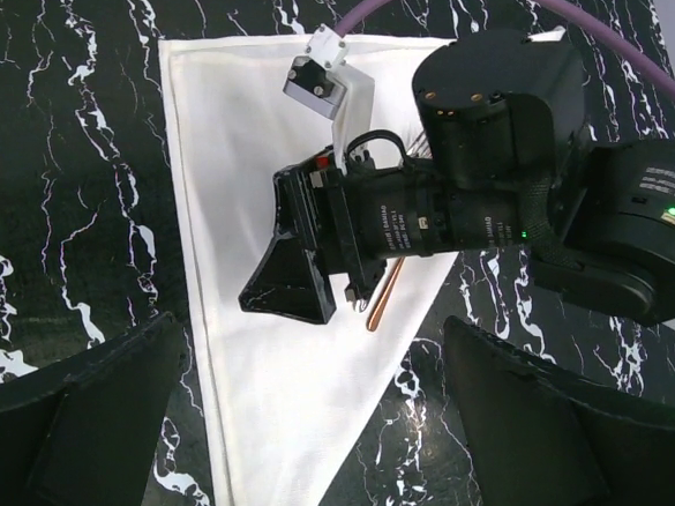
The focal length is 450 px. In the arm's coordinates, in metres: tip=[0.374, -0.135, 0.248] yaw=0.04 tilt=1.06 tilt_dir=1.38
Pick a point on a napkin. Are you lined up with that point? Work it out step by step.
Napkin: pixel (291, 388)
Spot straight below the gripper: (206, 329)
Offset right in the picture ≈ 0.074 m
Offset up in the picture ≈ -0.049 m
Picture right, in the arm's axes = (cos(yaw), sin(yaw)) = (cos(0.04), sin(0.04)) = (0.999, 0.040)
Picture up, in the arm's axes = (-sin(yaw), cos(yaw)) = (-0.040, 0.999)
Move = offset right × picture right + offset up × picture up = 0.074 × (0.999, 0.040) + (-0.049) × (-0.040, 0.999) = (0.076, -0.046) m
New position = tip + move = (0.374, -0.135) + (0.076, -0.046) = (0.450, -0.181) m
Distance to move = √(0.076² + (-0.046)²) = 0.089 m
Lined up (within 0.02 m)? 0.089 ≥ 0.02, so no
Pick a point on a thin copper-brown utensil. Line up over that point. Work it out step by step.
Thin copper-brown utensil: pixel (379, 309)
Spot straight below the gripper: (206, 329)
Offset right in the picture ≈ 0.156 m
Offset up in the picture ≈ 0.022 m
Picture right, in the arm's axes = (cos(yaw), sin(yaw)) = (cos(0.04), sin(0.04)) = (0.999, 0.040)
Picture up, in the arm's axes = (-sin(yaw), cos(yaw)) = (-0.040, 0.999)
Move = offset right × picture right + offset up × picture up = 0.156 × (0.999, 0.040) + 0.022 × (-0.040, 0.999) = (0.155, 0.028) m
New position = tip + move = (0.374, -0.135) + (0.155, 0.028) = (0.529, -0.107) m
Distance to move = √(0.155² + 0.028²) = 0.158 m
Lined up already (within 0.02 m)? 0.158 ≥ 0.02, so no
